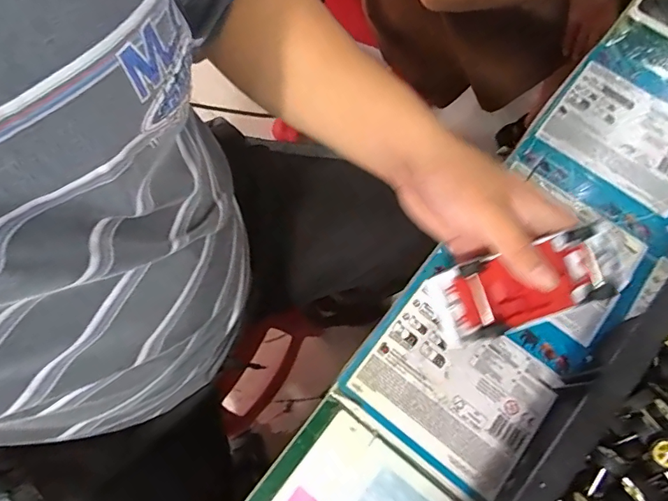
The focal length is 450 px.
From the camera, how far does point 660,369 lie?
0.308 meters

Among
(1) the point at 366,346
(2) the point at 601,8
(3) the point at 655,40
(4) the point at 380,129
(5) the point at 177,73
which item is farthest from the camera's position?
(2) the point at 601,8

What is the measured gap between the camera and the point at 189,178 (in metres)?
0.329

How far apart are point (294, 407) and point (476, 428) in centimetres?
74.2

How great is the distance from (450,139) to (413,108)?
0.037 m

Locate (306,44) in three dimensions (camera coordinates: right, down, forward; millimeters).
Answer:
(-20, -156, 349)

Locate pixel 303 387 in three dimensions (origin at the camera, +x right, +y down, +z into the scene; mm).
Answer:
(-70, 316, 1035)

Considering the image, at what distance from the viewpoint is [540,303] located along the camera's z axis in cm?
29.9

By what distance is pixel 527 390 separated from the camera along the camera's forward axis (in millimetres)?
347

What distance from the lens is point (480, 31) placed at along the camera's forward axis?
735 mm

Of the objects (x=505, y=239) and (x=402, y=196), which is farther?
(x=402, y=196)

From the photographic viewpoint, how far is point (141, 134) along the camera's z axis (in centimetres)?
23.8

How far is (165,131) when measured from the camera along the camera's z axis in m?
0.258

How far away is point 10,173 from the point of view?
0.635 ft

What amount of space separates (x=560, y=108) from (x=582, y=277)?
0.645ft

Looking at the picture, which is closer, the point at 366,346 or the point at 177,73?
the point at 177,73

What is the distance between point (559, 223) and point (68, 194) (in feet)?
0.972

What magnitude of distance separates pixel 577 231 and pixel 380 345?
0.540 feet

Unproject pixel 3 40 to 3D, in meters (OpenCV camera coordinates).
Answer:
(-0.119, -0.075, 0.168)

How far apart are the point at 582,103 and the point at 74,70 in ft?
1.384

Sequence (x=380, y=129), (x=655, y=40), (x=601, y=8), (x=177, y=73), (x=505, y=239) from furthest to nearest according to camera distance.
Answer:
(x=601, y=8), (x=655, y=40), (x=380, y=129), (x=505, y=239), (x=177, y=73)

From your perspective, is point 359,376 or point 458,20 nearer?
point 359,376

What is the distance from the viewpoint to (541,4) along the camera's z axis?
68.9 cm
